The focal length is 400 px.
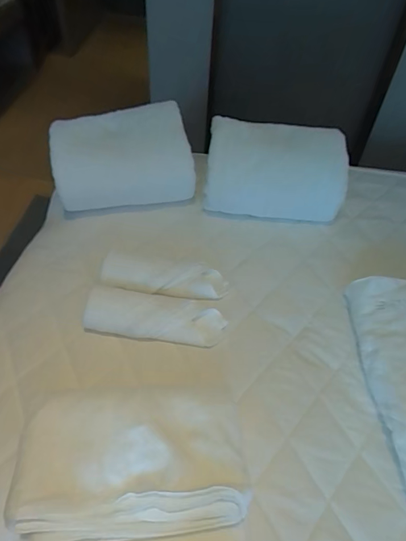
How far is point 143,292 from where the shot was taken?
2.212 ft

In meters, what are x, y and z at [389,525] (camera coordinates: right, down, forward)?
(0.232, 0.318, 0.492)

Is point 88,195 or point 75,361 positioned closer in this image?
point 75,361

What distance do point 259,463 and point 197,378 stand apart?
0.14 m

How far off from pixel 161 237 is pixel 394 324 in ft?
1.47

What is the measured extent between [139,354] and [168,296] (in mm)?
114

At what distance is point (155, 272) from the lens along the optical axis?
696 mm

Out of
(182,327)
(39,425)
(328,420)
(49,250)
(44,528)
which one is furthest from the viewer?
(49,250)

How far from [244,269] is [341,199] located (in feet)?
0.82

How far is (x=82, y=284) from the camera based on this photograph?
2.270 ft

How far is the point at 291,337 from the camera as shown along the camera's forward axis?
26.38 inches

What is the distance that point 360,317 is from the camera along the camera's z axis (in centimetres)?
65.5

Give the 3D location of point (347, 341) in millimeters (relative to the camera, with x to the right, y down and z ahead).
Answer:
(247, 121, 676)

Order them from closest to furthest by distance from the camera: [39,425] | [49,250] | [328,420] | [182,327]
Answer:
[39,425]
[328,420]
[182,327]
[49,250]

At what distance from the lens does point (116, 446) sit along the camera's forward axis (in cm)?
46.6

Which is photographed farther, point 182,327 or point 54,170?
point 54,170

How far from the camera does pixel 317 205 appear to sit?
0.81 m

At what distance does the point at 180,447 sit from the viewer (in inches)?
18.65

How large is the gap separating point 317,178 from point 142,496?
2.001 feet

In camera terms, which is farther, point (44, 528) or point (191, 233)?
point (191, 233)

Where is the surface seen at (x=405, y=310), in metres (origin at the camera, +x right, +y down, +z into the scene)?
(0.327, 0.065, 0.641)

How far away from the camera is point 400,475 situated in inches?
20.95

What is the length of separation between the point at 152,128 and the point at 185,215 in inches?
7.38
